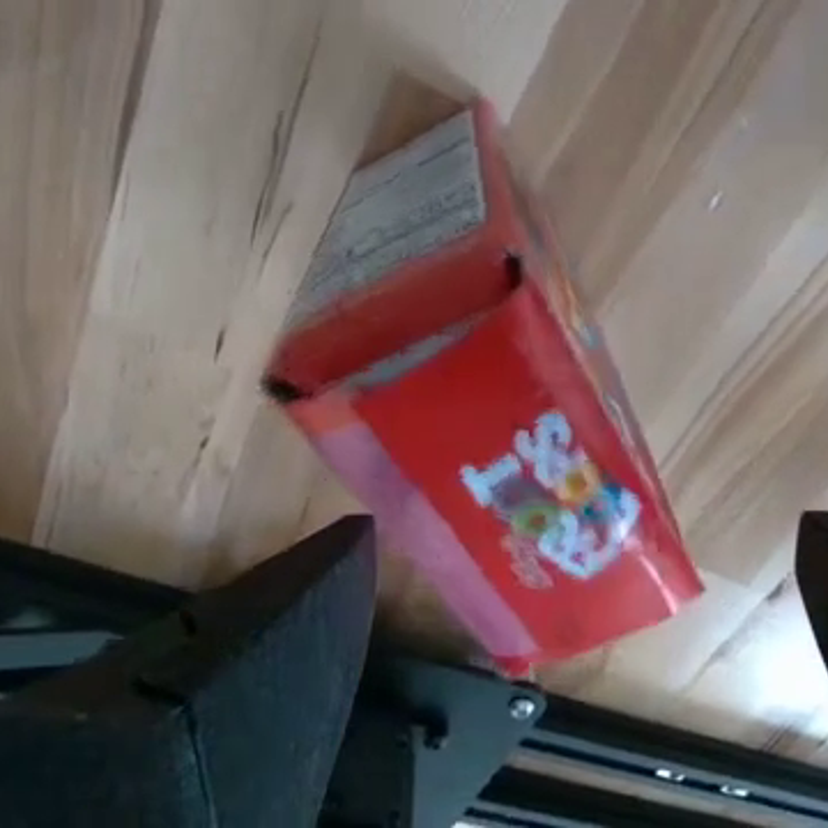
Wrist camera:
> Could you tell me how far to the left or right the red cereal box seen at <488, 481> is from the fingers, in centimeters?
Left 1.6 centimeters
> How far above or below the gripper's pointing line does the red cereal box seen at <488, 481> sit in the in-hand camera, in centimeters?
Up 1.0 centimeters
